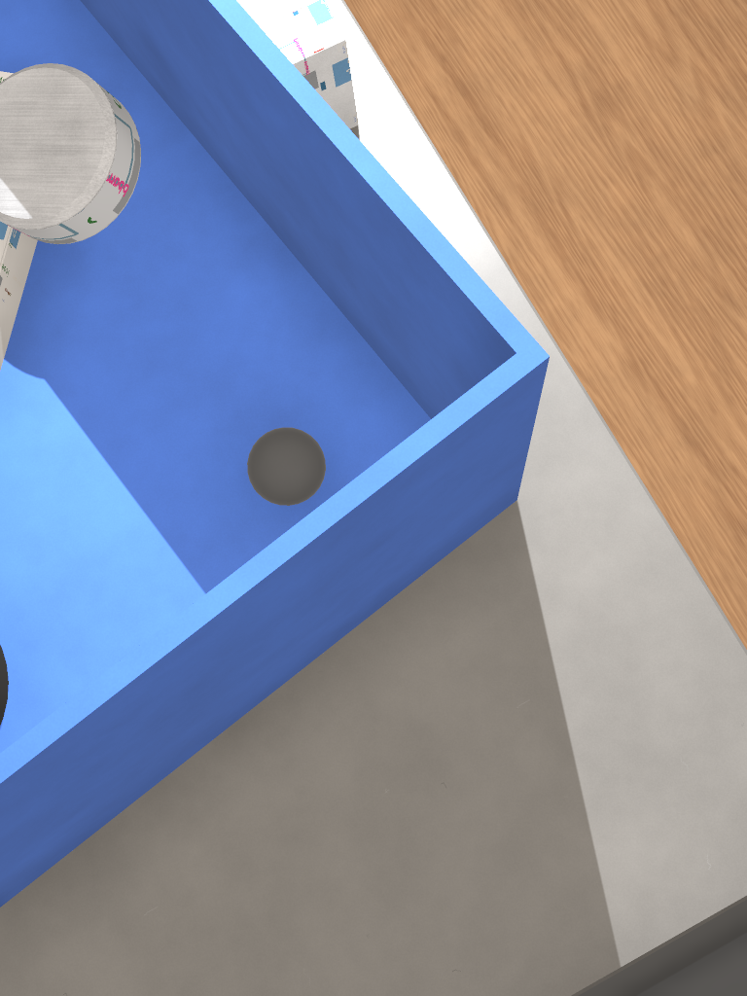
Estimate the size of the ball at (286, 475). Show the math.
True size ≈ 3.9 cm
Edge pixels: (286, 427), (286, 505)
Size in the image = 505 - 427 = 78 px
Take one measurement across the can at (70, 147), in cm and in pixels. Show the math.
True size ≈ 8.5 cm
Edge pixels: (70, 67), (70, 242)
Size in the image = 242 - 67 = 175 px
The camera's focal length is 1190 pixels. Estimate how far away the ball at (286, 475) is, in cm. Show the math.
Depth = focal length · true size / size in the image = 1190 · 3.9 / 78 = 59.5 cm
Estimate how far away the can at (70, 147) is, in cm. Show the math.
Depth = focal length · true size / size in the image = 1190 · 8.5 / 175 = 57.8 cm
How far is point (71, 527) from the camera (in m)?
0.625
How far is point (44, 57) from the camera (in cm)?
68.9
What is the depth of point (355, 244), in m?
0.503
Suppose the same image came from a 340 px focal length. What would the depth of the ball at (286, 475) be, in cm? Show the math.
Depth = focal length · true size / size in the image = 340 · 3.9 / 78 = 17.0 cm
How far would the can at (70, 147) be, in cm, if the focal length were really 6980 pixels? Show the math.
Depth = focal length · true size / size in the image = 6980 · 8.5 / 175 = 339.0 cm
